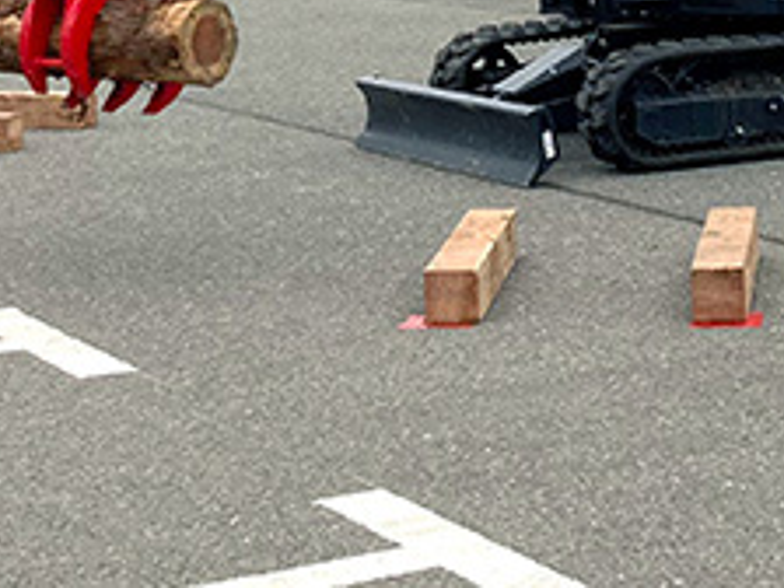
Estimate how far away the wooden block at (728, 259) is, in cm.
834.4
